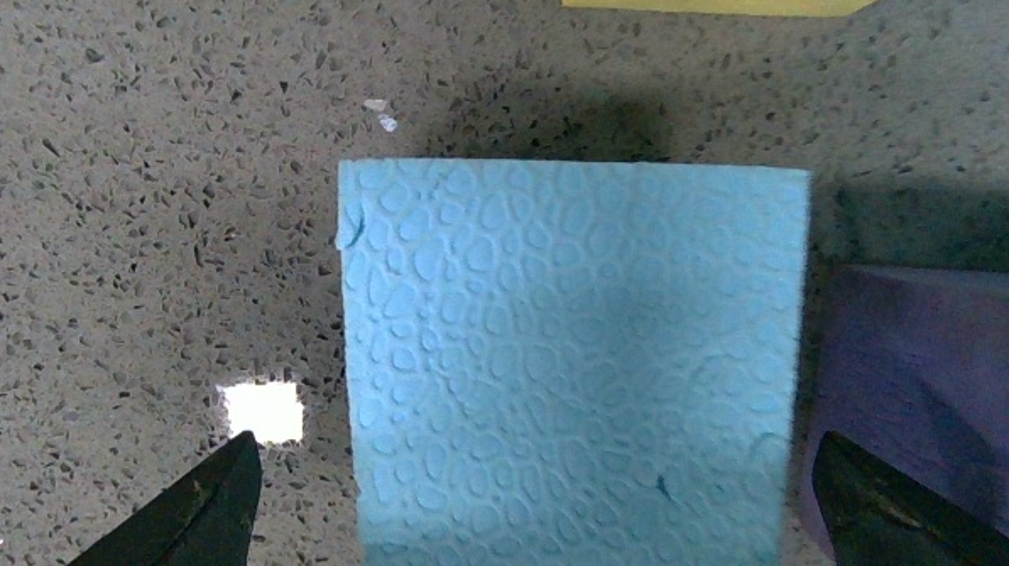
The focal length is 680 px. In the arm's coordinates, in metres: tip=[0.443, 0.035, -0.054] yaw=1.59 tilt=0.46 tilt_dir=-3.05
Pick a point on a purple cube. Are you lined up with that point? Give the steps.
Purple cube: at (913, 375)
Spot straight below the gripper: (521, 449)
Gap right in the picture ≈ 0.060 m
Gap up in the picture ≈ 0.012 m
Picture right, in the arm's axes = (cos(yaw), sin(yaw)) = (cos(1.59), sin(1.59)) = (-0.019, 1.000)
Picture up, in the arm's axes = (-sin(yaw), cos(yaw)) = (-1.000, -0.019)
Move = gap right * picture right + gap up * picture up = 0.060 * (-0.019, 1.000) + 0.012 * (-1.000, -0.019) = (-0.013, 0.060) m
New position = tip + move = (0.443, 0.035) + (-0.013, 0.060) = (0.430, 0.095) m
Length of the move = sqrt((-0.013)^2 + 0.060^2) = 0.061 m
Lined up (within 0.02 m)? 0.061 >= 0.02, so no
